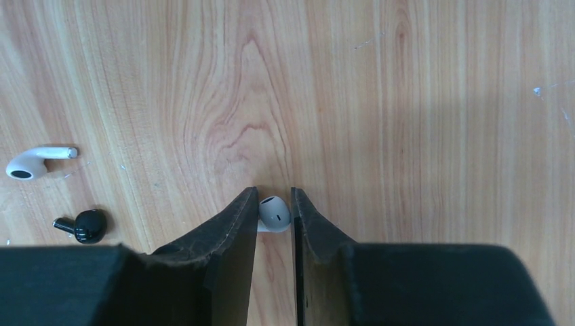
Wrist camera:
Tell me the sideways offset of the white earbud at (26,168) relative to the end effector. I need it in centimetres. 12.3 cm left
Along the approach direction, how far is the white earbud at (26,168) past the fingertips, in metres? 0.007 m
